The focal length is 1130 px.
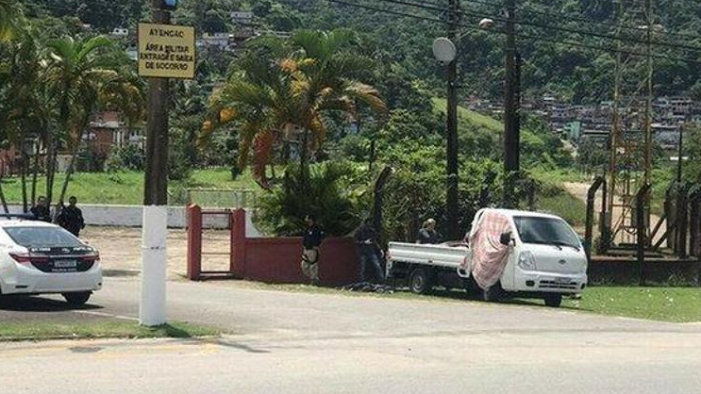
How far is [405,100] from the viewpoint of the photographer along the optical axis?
67.6m

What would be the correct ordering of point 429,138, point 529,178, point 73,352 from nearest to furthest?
point 73,352, point 529,178, point 429,138

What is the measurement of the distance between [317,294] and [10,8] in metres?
8.74

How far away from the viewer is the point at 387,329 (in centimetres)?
1724

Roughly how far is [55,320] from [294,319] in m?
3.73

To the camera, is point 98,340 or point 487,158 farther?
point 487,158

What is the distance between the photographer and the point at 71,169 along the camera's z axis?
34747 mm

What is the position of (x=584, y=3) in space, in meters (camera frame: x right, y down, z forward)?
(13.04, -10.81, 63.00)

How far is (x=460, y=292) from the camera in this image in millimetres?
25161

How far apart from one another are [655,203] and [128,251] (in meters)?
46.4

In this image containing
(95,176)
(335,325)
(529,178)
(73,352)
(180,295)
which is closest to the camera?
(73,352)

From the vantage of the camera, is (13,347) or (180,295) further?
(180,295)

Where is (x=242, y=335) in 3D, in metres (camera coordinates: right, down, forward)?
(-1.52, 1.94, 15.90)

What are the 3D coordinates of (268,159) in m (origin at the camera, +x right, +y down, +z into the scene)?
(-2.06, -0.94, 28.43)

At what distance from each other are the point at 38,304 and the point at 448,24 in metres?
13.9

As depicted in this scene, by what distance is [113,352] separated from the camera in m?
13.6

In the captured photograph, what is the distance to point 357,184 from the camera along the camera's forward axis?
28.6 meters

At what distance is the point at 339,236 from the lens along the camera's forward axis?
2754 cm

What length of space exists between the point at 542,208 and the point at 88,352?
1434 inches

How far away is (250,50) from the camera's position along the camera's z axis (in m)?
29.1

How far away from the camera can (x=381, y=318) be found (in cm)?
1872

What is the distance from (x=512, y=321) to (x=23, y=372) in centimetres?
937

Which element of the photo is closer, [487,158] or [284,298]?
[284,298]
